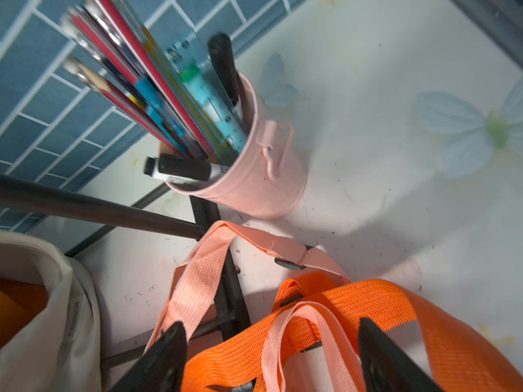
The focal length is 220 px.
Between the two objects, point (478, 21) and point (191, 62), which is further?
point (478, 21)

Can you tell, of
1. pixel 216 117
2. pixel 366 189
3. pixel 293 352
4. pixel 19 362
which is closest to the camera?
pixel 216 117

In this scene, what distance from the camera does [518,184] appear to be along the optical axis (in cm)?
16.3

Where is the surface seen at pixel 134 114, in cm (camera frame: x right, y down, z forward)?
(-8.3, -4.9, 14.8)

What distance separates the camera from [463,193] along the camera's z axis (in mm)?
178

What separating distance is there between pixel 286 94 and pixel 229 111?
14.1 cm

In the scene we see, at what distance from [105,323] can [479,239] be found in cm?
46.7

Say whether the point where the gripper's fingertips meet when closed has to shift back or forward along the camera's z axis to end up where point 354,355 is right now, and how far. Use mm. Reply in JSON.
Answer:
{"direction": "forward", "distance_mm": 48}

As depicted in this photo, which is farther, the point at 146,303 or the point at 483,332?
the point at 146,303

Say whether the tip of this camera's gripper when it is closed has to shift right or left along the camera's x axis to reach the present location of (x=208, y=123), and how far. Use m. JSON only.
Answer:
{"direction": "left", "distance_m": 0.043}

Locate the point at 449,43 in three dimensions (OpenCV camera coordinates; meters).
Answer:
(0.178, -0.135, 0.210)

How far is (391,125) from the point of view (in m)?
0.21

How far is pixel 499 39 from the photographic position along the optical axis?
0.634ft

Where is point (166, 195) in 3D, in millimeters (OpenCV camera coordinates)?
(-146, 0, 343)

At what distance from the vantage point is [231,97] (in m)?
0.17

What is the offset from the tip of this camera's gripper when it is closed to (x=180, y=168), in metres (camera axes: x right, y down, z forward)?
(-0.061, -0.071, 0.065)

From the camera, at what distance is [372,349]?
0.254ft

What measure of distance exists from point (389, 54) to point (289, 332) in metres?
0.28

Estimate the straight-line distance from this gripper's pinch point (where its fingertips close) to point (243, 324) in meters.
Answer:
0.15

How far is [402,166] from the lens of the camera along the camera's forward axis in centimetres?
20.3

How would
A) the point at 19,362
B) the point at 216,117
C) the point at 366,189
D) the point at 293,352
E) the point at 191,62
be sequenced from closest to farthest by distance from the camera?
the point at 191,62
the point at 216,117
the point at 293,352
the point at 366,189
the point at 19,362

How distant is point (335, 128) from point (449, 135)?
0.328 feet

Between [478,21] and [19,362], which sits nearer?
[478,21]

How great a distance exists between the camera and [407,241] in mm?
186

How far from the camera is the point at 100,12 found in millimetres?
121

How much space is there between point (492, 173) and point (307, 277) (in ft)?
0.55

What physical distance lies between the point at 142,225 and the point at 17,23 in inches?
11.31
